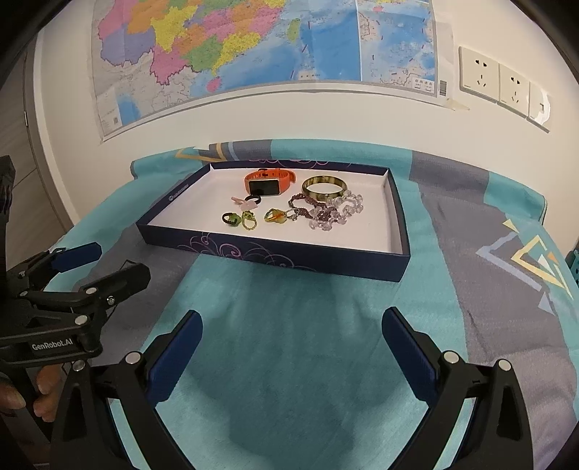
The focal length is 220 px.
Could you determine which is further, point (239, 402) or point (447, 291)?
point (447, 291)

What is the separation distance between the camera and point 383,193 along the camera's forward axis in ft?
0.934

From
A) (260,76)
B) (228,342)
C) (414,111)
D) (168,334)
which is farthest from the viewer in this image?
(260,76)

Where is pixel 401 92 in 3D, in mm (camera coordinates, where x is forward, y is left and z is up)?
(266, -184, 262)

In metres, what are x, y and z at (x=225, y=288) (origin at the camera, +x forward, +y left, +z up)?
(0.186, 0.057, -0.033)

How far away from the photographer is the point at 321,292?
176 millimetres

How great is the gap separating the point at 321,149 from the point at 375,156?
0.307 feet

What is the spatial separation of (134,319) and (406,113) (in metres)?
0.468

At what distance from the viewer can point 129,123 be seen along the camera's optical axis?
42.2 centimetres

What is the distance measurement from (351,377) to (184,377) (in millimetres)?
115

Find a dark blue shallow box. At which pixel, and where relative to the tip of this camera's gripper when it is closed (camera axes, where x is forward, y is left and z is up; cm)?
[275,255], offset (6.1, 1.4, 3.2)

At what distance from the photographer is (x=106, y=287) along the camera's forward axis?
93 mm

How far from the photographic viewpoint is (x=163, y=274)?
203 millimetres

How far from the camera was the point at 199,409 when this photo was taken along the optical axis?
10.8 cm

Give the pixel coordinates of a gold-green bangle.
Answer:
(325, 188)

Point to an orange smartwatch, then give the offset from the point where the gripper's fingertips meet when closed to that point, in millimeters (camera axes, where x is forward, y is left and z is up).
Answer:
(270, 182), offset (152, 29, 126)

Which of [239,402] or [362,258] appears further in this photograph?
[362,258]

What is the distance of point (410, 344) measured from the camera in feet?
0.249

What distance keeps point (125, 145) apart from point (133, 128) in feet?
0.255

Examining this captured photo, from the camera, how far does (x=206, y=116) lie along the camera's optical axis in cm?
38.4
